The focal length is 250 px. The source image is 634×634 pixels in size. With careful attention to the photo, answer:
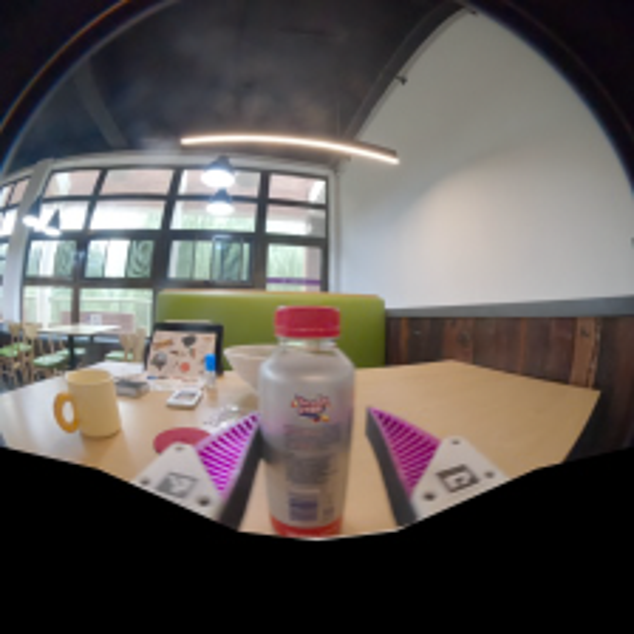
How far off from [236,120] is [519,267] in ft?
10.371

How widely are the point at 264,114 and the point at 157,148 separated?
64.54 inches

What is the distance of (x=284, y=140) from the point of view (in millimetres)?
1008

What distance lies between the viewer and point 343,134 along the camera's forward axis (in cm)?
243.1

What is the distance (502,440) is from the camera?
0.233m

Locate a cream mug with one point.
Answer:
(94, 403)

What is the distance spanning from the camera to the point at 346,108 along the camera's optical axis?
2062 millimetres

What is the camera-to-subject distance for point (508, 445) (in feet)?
0.701

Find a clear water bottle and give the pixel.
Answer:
[307, 425]

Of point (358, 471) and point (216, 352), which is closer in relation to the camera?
point (358, 471)

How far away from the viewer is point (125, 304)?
2468 mm

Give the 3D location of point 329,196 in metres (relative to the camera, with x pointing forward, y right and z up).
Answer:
(3.300, 0.163, 1.726)

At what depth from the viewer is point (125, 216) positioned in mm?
2352

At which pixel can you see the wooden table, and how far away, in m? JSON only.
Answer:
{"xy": [496, 397], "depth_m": 0.408}

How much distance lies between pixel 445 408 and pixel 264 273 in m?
2.982

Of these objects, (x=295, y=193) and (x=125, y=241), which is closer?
(x=125, y=241)

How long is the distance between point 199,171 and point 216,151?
37.5 cm

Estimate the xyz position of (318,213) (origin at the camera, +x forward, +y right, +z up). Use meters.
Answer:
(3.353, -0.002, 1.467)

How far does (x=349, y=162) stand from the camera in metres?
2.767

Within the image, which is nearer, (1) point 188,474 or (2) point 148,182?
(1) point 188,474
